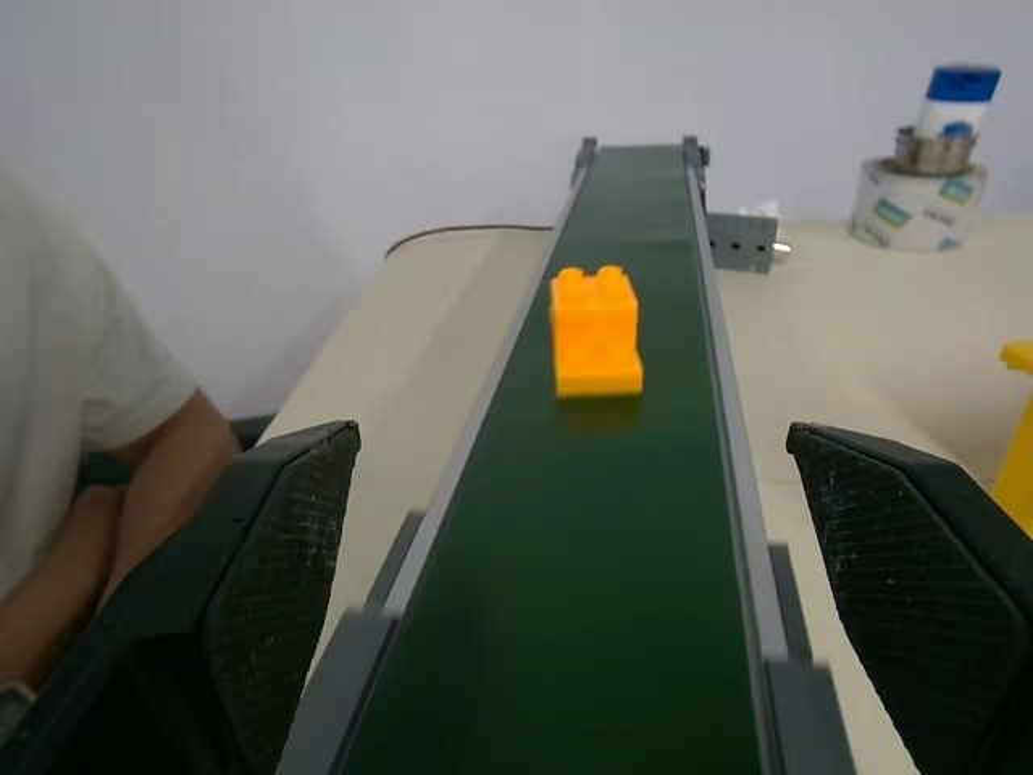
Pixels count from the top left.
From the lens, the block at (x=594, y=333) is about 21 centimetres away.
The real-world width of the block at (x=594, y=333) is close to 3 centimetres.
